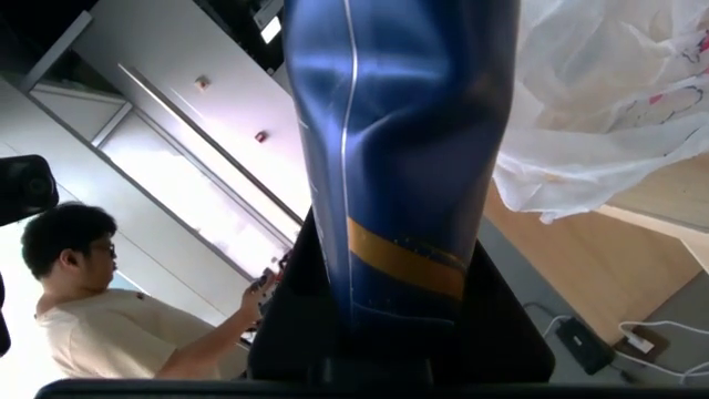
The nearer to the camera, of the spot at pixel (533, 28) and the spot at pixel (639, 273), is the spot at pixel (533, 28).
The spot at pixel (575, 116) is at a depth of 468 millimeters.
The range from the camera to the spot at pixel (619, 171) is 277 millimeters.
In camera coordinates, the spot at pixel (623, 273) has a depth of 1154 millimeters.
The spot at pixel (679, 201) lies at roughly 282 millimeters from the camera.
